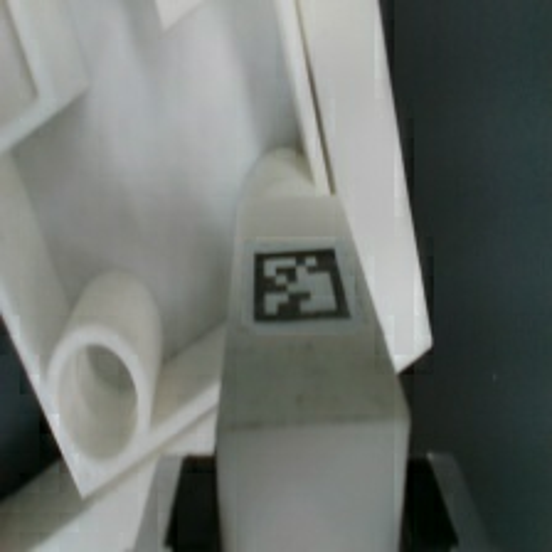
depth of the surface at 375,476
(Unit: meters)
~0.063 m.
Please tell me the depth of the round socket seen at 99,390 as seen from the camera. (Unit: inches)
~5.9 in.
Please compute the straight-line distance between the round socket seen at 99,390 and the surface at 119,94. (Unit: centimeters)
~6.4 cm.
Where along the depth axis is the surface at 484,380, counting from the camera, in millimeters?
~180 mm.
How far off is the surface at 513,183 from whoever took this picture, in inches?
~6.3 in.
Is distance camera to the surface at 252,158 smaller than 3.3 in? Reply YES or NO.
NO.
